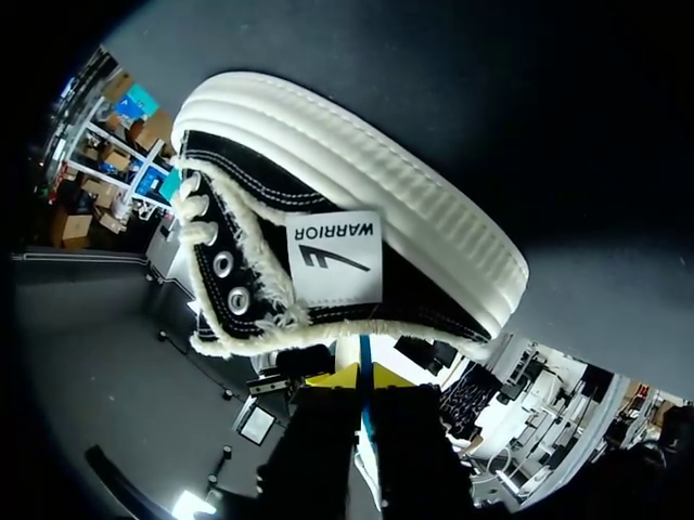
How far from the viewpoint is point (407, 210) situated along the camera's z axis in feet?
0.244

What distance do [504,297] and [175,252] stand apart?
3.978 meters

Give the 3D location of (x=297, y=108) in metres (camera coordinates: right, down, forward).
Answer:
(-0.025, -0.066, 0.070)

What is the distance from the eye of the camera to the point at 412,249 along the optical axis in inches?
3.10

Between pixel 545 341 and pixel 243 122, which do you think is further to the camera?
pixel 545 341

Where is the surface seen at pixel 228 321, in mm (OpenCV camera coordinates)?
(-54, 18, 80)

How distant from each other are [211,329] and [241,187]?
0.063m

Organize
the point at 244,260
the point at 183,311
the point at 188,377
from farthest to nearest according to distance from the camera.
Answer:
1. the point at 183,311
2. the point at 188,377
3. the point at 244,260

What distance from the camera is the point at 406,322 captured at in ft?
0.276

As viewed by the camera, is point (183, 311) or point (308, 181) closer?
point (308, 181)

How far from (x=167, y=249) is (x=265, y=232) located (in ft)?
12.849

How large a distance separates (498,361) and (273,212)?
6.306 ft

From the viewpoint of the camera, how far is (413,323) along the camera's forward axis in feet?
0.276

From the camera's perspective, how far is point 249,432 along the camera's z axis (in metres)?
1.328

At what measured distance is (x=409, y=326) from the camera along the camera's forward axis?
3.31 inches

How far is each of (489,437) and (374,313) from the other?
5388 millimetres

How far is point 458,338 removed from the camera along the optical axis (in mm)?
88

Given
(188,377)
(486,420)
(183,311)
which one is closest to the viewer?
(188,377)

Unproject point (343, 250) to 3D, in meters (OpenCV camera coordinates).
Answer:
(-0.006, -0.009, 0.078)

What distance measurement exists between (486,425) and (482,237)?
16.546 feet

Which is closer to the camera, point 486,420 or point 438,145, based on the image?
point 438,145

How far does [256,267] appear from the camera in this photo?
0.271 ft

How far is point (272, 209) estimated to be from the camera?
8.2 cm
